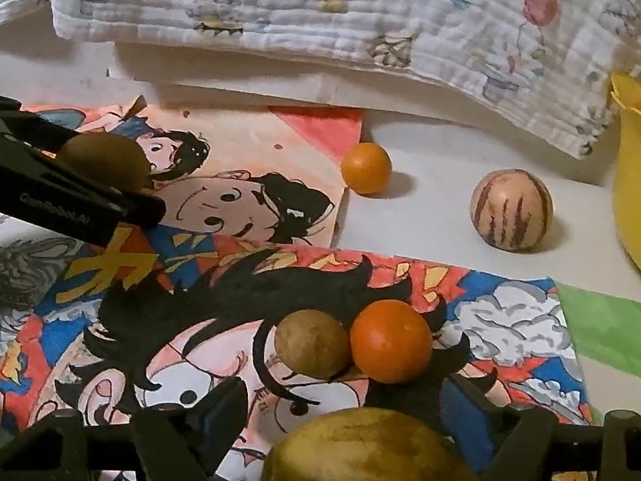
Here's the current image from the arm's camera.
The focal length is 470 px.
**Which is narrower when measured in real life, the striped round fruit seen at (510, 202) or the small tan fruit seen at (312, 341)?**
the small tan fruit

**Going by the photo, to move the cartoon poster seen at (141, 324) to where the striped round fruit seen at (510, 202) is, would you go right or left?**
right

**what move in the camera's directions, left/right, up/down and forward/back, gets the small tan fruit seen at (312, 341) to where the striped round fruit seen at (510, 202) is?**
10.6cm to the right / 6.6cm up / 7.1cm forward

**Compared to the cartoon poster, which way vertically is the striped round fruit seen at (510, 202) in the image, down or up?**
up

